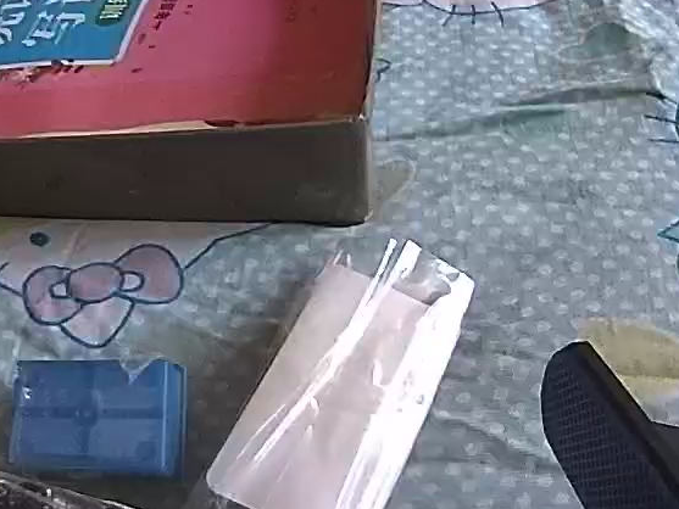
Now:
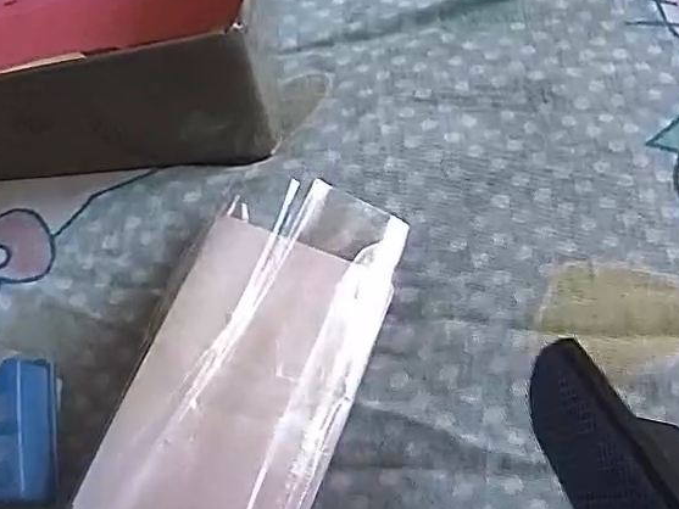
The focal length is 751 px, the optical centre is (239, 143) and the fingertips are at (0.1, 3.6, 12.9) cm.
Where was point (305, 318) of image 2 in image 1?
[395, 344]
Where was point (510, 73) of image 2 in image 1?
[556, 173]
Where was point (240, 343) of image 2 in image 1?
[349, 358]
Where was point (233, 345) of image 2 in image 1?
[343, 359]
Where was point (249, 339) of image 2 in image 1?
[355, 355]
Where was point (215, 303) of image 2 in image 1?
[327, 329]
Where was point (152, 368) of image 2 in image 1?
[276, 374]
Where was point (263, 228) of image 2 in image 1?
[365, 275]
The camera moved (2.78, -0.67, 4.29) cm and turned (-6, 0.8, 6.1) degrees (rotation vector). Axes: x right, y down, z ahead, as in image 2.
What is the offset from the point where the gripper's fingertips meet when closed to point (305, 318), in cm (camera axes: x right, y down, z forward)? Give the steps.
In image 1: (395, 344)
Lens distortion: too large to triangulate
Estimated depth ≈ 13.9 cm
Right of the camera = (x − centre x) × depth ÷ focal length = (305 − 239) × 13.9 ÷ 751 = 1.2 cm
Down from the camera = (y − centre y) × depth ÷ focal length = (318 − 143) × 13.9 ÷ 751 = 3.2 cm
Offset = (right, down, depth) − fingertips = (1.2, 3.2, 13.9) − (0.1, 3.6, 12.9) = (1.1, -0.4, 1.0) cm
Between the fingers? maybe
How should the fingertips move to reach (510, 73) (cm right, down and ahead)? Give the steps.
In image 1: (556, 173)
Lens distortion: too large to triangulate
Estimated depth ≈ 17.3 cm
Right of the camera ≈ 6.6 cm
Down from the camera ≈ -1.7 cm
Offset = (right, down, depth) − fingertips = (6.6, -1.7, 17.3) − (0.1, 3.6, 12.9) = (6.5, -5.3, 4.4) cm
Between the fingers? no
